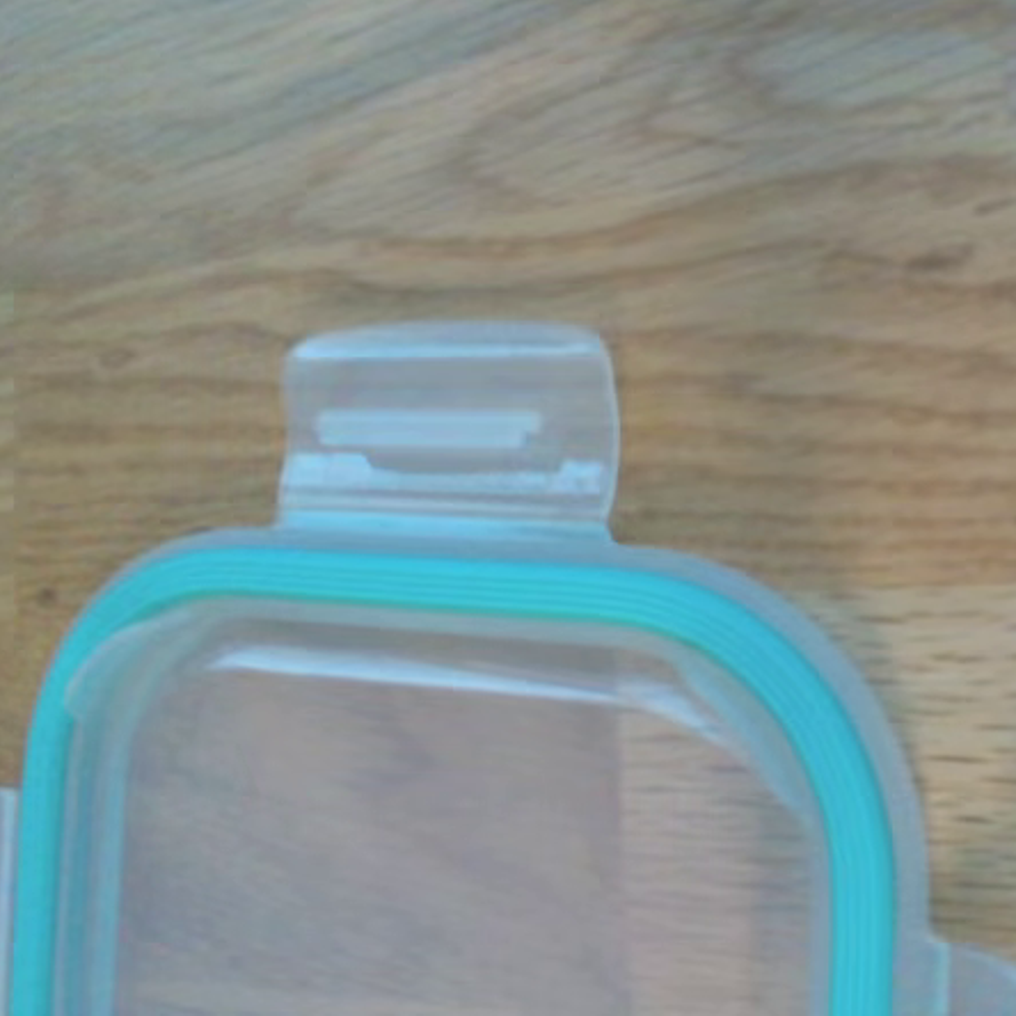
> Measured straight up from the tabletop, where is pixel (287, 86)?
About 0.0 in.
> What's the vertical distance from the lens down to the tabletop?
About 6.1 in.
